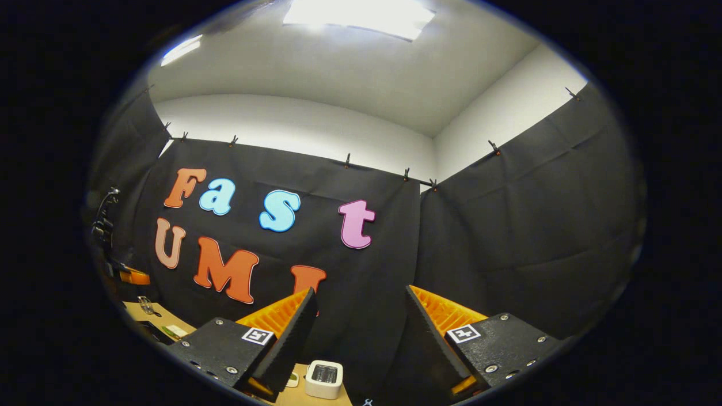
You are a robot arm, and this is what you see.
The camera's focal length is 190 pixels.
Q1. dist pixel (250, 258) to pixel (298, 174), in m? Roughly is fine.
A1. 0.52 metres.

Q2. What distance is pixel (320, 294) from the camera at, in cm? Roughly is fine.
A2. 74 centimetres.

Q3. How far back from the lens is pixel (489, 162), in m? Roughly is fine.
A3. 0.76 metres.

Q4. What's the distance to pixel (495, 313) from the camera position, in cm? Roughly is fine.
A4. 44 centimetres.

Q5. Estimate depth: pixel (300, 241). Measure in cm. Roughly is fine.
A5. 78 centimetres.

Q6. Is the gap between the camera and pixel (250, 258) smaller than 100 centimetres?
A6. Yes.

